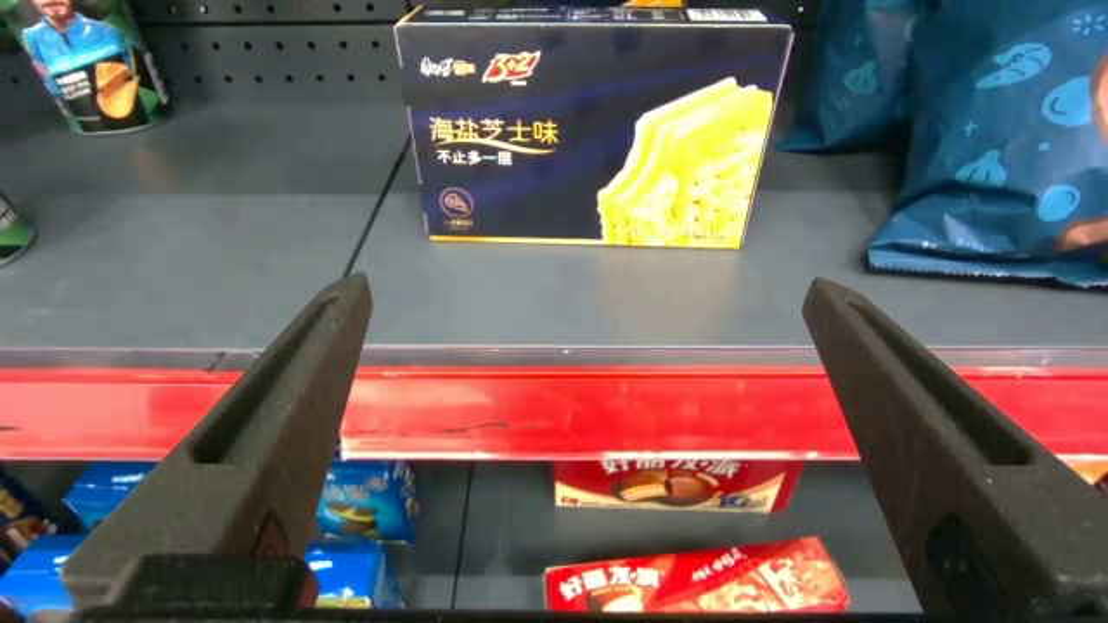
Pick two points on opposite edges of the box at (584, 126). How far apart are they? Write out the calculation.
Actual size ≈ 18.1 cm
Endpoints: (411, 124), (768, 129)
Size in the image = sqrt((768 - 411)^2 + (129 - 124)^2) = 357 px
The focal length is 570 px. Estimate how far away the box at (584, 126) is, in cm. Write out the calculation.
Depth = focal length * actual size / size in the image = 570 * 18.1 / 357 = 28.9 cm
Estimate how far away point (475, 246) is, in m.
0.31
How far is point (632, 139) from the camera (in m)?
0.29
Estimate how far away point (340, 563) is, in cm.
47.1
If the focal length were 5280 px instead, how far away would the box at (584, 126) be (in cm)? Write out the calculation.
Depth = focal length * actual size / size in the image = 5280 * 18.1 / 357 = 267.7 cm
